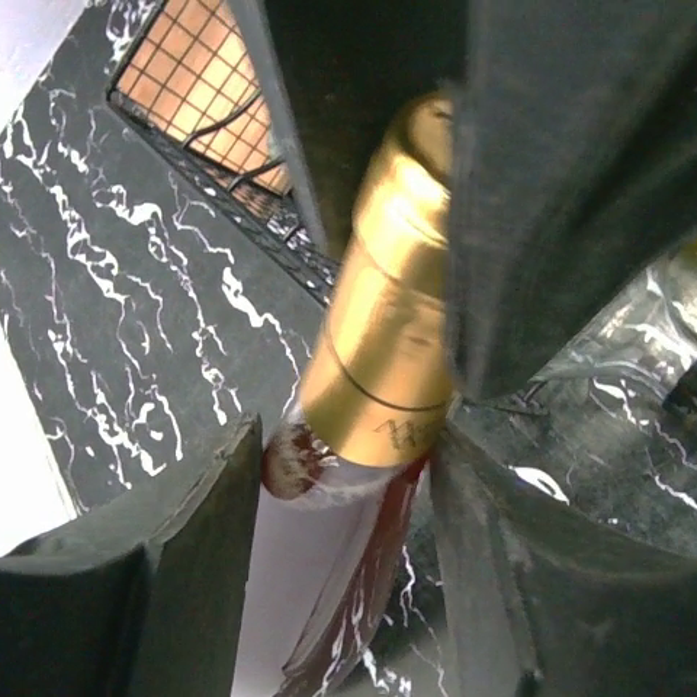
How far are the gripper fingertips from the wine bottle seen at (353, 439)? 3.0 centimetres
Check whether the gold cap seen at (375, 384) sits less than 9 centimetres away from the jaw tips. yes
